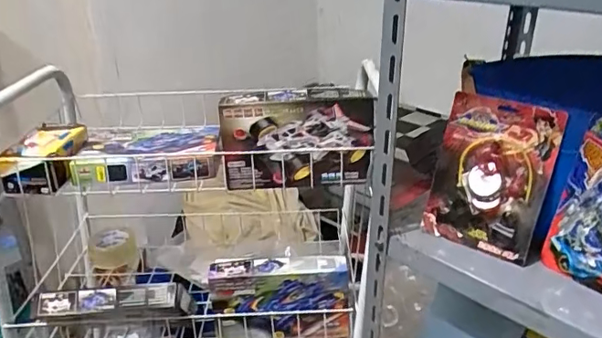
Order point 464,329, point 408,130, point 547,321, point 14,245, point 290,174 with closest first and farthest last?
point 547,321, point 290,174, point 464,329, point 14,245, point 408,130

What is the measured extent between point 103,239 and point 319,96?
2.302ft

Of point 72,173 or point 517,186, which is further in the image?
point 72,173

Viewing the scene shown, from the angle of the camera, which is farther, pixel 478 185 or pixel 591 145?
pixel 478 185

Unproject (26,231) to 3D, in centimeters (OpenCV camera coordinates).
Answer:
(-85.6, 19.5, 164.9)

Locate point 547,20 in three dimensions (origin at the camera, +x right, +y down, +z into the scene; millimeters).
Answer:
(577, -348, 1221)

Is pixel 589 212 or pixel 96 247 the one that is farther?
pixel 96 247

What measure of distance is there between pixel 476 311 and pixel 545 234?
278 millimetres

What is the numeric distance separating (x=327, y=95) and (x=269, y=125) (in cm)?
10.0

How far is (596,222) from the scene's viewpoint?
0.652 meters

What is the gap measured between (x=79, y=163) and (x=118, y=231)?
432 mm

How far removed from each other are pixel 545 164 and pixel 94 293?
2.332 ft

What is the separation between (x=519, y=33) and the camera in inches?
37.77

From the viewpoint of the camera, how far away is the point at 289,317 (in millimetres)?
905

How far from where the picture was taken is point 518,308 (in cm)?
64.6

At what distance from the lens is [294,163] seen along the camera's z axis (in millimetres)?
823

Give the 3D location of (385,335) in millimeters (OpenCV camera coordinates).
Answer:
(242, 474, 1493)

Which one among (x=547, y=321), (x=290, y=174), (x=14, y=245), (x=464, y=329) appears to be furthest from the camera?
(x=14, y=245)

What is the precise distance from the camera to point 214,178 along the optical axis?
2.889 feet

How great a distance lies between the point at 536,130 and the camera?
688 millimetres

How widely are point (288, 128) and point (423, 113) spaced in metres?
1.708

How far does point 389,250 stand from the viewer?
2.576ft

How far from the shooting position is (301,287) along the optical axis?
0.882 meters
